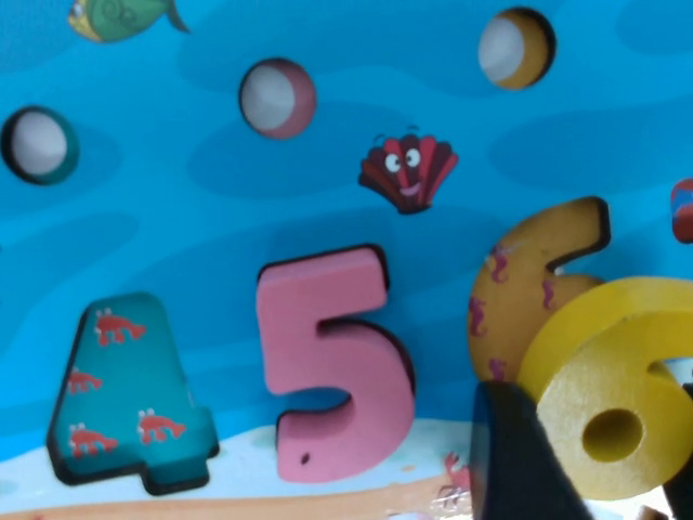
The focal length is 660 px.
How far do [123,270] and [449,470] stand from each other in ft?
0.231

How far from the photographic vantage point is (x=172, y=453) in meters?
0.123

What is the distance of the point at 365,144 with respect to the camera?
4.20 inches

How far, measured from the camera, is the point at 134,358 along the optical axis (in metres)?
0.117

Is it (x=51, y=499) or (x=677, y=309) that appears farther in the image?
(x=51, y=499)

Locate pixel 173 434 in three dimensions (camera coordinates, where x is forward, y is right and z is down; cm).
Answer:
(12.2, -3.2, 3.1)

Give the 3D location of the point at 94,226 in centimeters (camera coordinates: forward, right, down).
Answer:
(10.8, -4.1, -0.6)

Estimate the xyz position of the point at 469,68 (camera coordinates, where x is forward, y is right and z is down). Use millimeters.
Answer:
(104, 19, -31)

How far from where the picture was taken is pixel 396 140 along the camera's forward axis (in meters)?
0.107

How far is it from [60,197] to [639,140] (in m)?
0.094

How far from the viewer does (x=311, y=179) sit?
108mm

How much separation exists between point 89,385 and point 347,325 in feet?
0.157

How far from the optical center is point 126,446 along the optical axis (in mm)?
122

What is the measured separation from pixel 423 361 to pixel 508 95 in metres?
0.047

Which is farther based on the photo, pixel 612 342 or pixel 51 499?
pixel 51 499

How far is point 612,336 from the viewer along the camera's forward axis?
100 millimetres

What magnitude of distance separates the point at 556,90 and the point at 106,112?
0.071m

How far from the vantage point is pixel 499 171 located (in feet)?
0.358

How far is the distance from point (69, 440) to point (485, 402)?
0.245ft

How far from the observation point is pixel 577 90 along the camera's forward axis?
0.106m
